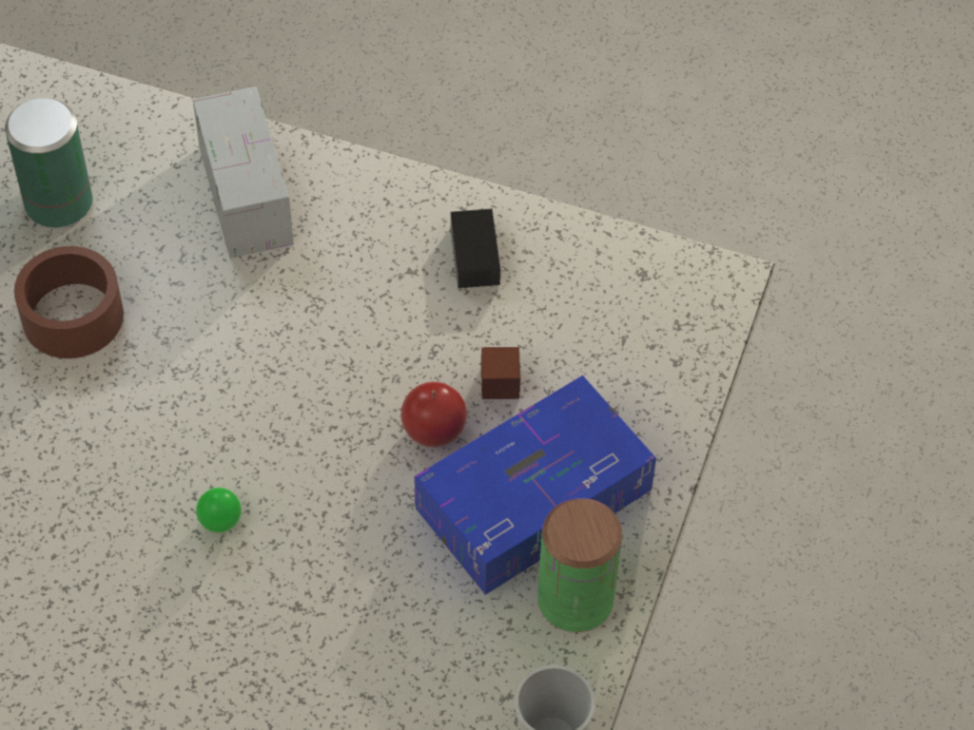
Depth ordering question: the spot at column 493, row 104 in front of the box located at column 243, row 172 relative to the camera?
no

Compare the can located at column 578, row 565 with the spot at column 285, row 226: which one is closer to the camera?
the can located at column 578, row 565

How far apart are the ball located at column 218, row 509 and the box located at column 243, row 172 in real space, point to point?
0.3 meters

